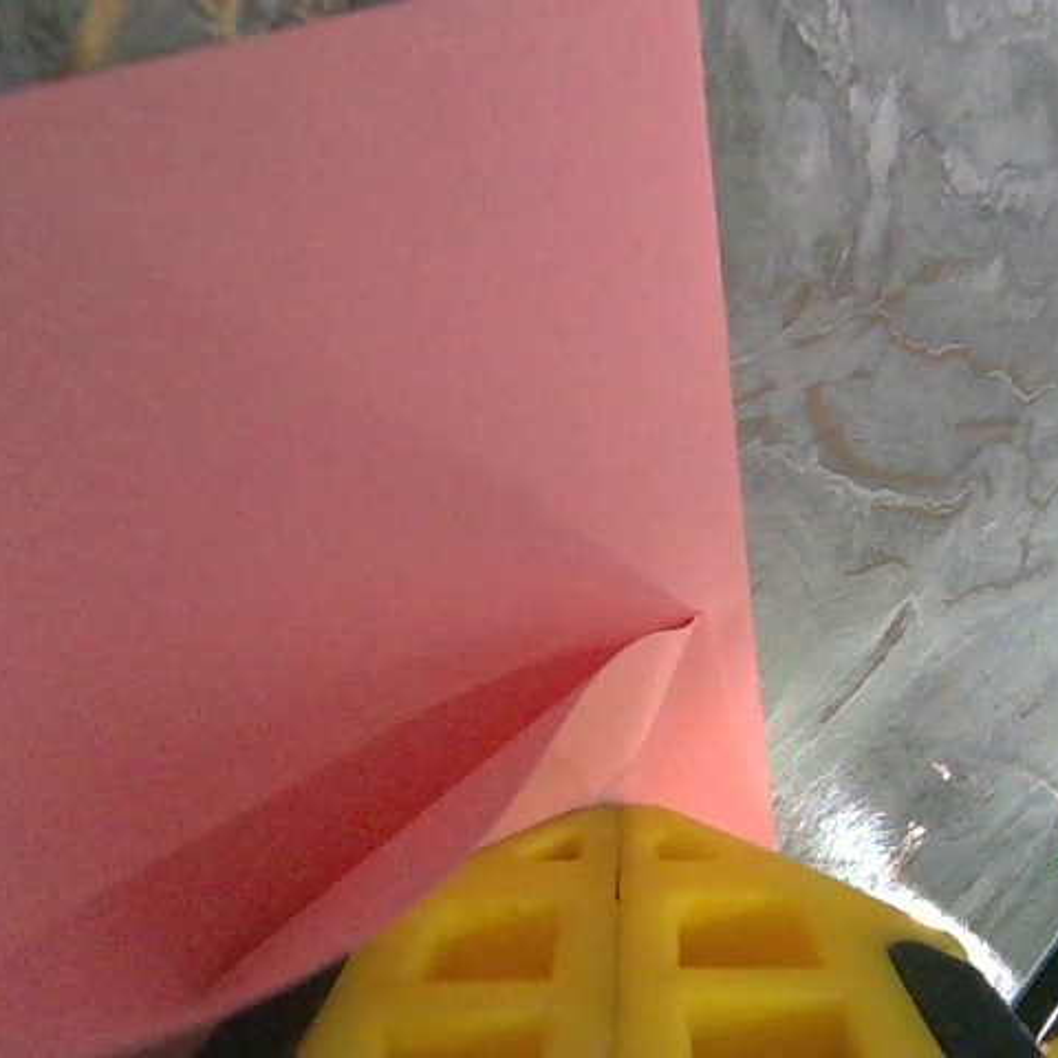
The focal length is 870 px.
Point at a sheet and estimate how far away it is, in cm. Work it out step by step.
Pixel: (327, 441)
Endpoints: (245, 45), (330, 961)
Span in pixels = √((330 - 245)² + (961 - 45)²) = 920 px
Physical span ≈ 6.1 cm
Depth = focal length · physical span / span in pixels = 870 · 6.1 / 920 = 5.8 cm
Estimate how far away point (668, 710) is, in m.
0.094
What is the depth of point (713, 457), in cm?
8.6
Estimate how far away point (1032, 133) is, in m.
0.111
